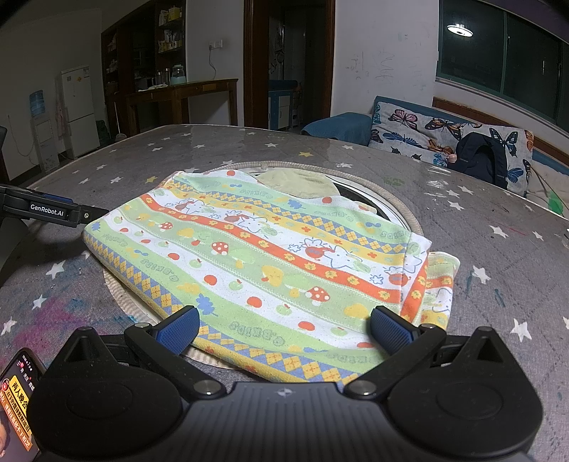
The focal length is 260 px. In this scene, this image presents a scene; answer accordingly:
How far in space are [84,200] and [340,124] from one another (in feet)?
3.979

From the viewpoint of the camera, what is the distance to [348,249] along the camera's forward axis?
0.181 m

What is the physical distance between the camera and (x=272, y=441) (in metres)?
0.040

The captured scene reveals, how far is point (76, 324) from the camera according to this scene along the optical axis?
0.128 m

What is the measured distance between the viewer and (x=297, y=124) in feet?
11.070

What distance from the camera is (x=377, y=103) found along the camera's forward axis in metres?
1.470

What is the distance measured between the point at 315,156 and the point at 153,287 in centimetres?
32.7

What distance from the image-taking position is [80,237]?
0.688 ft

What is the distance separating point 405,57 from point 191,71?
78.91 inches

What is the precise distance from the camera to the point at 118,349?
7.3 cm

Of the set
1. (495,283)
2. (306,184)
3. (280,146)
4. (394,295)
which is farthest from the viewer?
(280,146)

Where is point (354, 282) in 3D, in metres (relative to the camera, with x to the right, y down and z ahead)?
(0.041, 0.024, 0.157)

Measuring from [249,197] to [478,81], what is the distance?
2525 mm

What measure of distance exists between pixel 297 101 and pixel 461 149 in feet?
8.581

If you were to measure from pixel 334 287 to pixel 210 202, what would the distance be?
136 mm

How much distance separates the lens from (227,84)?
6.452 ft

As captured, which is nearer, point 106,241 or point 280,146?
point 106,241

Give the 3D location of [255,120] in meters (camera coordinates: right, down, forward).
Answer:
(-0.301, -1.148, 2.248)

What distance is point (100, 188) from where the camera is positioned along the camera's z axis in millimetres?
311

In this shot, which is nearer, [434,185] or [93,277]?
[93,277]

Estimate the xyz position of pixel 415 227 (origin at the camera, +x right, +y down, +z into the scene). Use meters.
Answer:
(0.125, -0.016, 0.237)

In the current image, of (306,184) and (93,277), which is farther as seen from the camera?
(306,184)

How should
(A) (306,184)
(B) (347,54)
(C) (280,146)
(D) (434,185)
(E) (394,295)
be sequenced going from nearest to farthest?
(E) (394,295)
(A) (306,184)
(D) (434,185)
(C) (280,146)
(B) (347,54)
